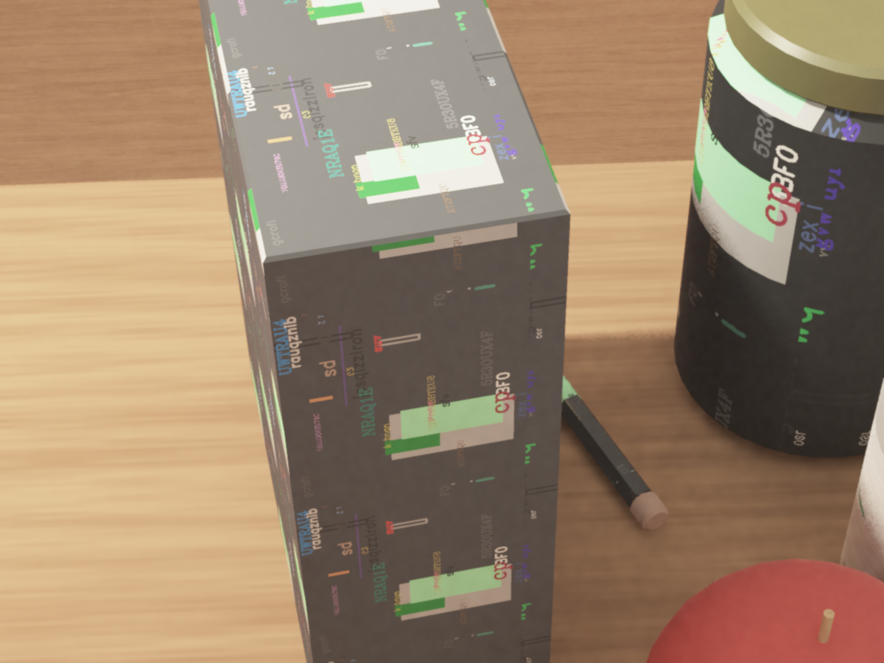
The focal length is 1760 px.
farther of the pencil at <612, 460> and the point at <336, 122> = pencil at <612, 460>
farther of the point at <320, 397> and the point at <739, 226> = point at <739, 226>
farther of the point at <840, 244> and the point at <211, 187> = point at <211, 187>
farther of the point at <163, 598> and the point at <520, 76> = point at <520, 76>
